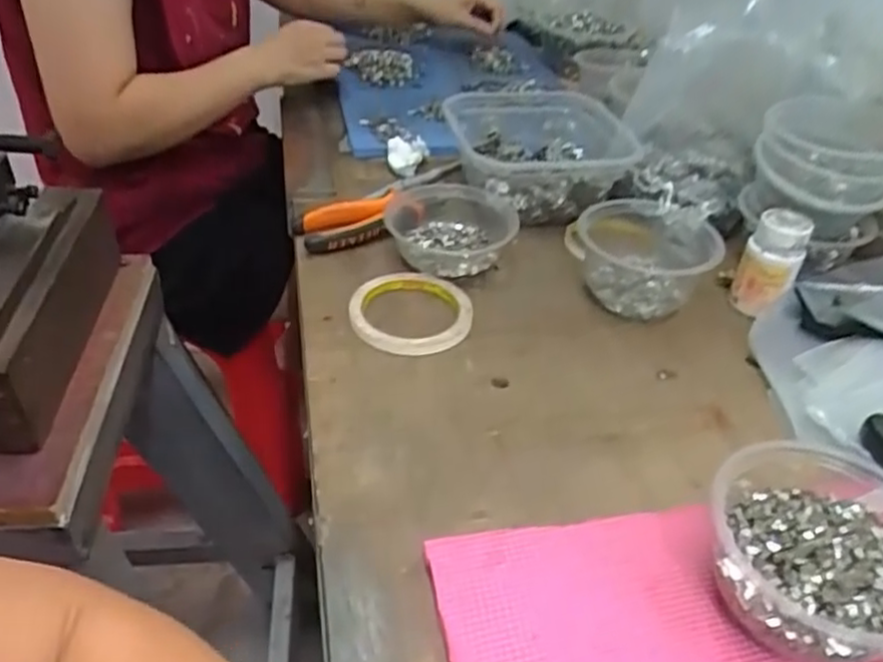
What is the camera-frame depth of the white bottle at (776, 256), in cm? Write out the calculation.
Opposite edges: (793, 211), (747, 316)
True span across the line of sight: about 9.4 cm
Span in the image = sqrt((793 - 747)^2 + (316 - 211)^2) = 115 px
Focal length: about 720 px
Depth = focal length * true span / span in the image = 720 * 9.4 / 115 = 58.9 cm
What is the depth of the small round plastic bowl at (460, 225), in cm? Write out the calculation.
Opposite edges: (385, 225), (519, 225)
True span across the line of sight: about 12.0 cm
Span in the image = 519 - 385 = 134 px
Depth = focal length * true span / span in the image = 720 * 12.0 / 134 = 64.5 cm
